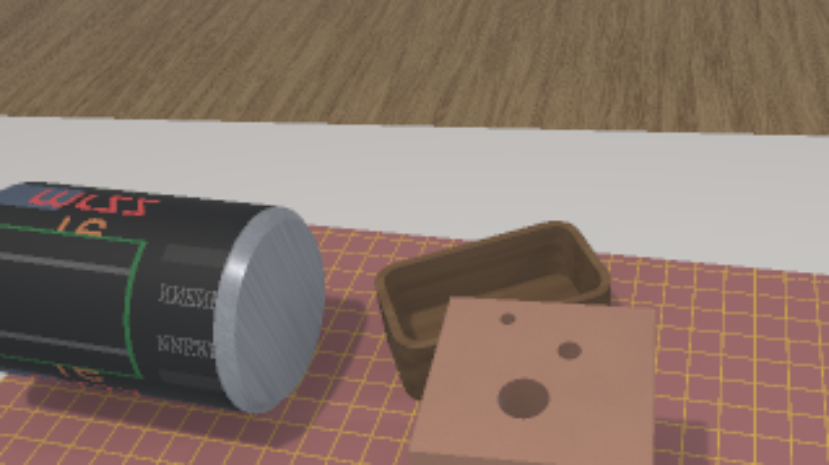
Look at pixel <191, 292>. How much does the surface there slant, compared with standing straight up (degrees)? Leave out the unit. 51
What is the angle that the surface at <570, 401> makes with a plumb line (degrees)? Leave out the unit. 90
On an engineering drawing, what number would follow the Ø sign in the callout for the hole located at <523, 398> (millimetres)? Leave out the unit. 14
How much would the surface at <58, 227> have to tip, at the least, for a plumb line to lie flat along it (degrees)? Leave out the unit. 78
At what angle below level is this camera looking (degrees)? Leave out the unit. 38
